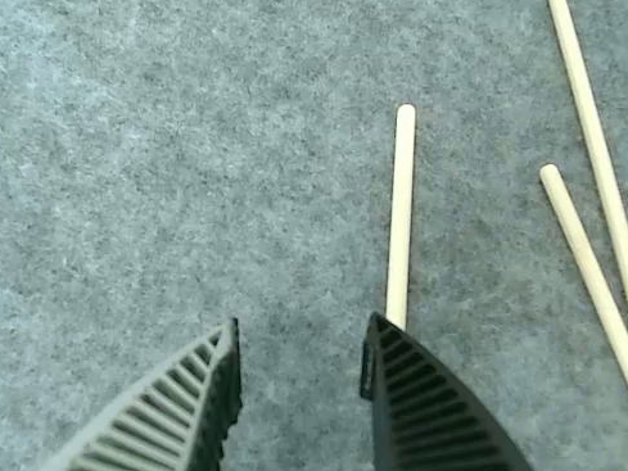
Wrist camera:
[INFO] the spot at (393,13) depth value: 20.4 cm.
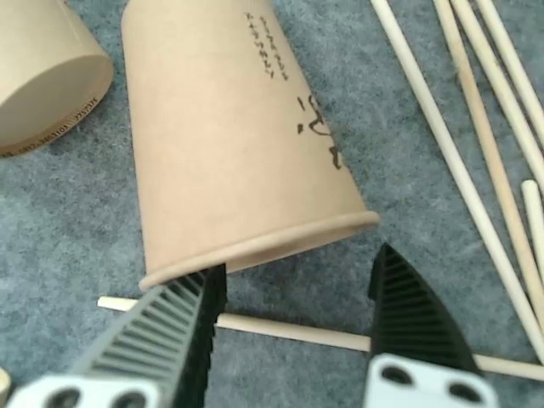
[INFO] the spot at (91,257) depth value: 16.3 cm.
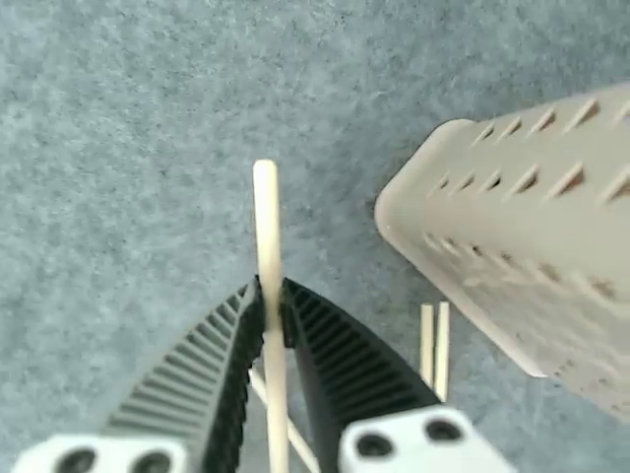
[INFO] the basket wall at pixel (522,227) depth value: 11.1 cm.
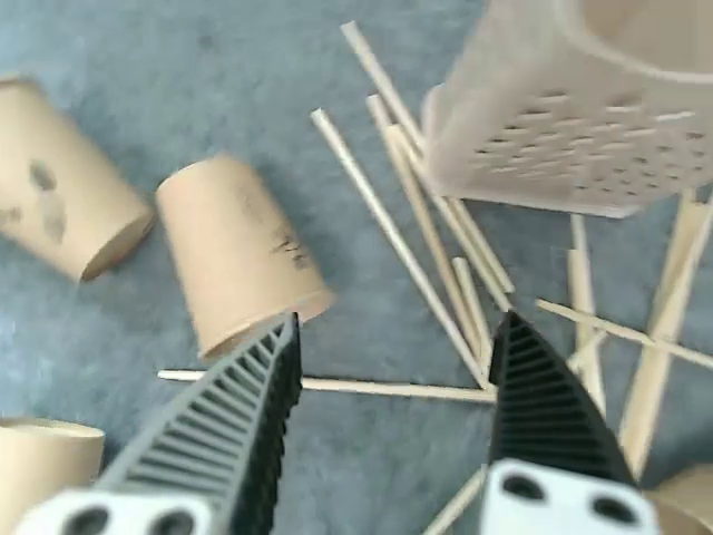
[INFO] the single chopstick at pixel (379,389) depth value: 29.6 cm.
